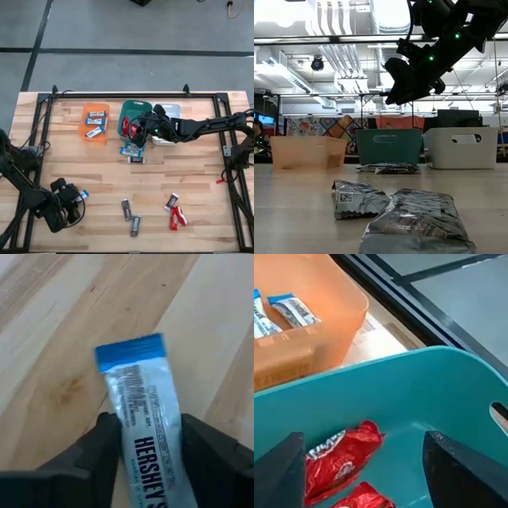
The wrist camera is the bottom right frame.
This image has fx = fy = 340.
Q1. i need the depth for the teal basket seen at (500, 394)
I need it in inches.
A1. 9.6 inches

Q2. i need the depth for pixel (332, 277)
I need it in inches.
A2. 12.8 inches

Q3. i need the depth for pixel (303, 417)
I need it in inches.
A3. 8.6 inches

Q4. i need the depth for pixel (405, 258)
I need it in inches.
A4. 87.0 inches

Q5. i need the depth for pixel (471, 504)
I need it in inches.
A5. 3.2 inches

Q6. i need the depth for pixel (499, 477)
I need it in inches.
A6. 3.1 inches

